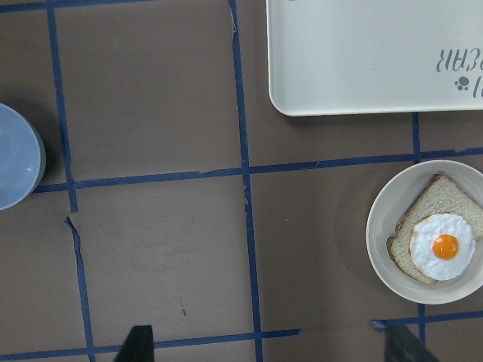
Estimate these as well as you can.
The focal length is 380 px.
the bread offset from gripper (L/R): right: 262 mm
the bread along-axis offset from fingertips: 361 mm
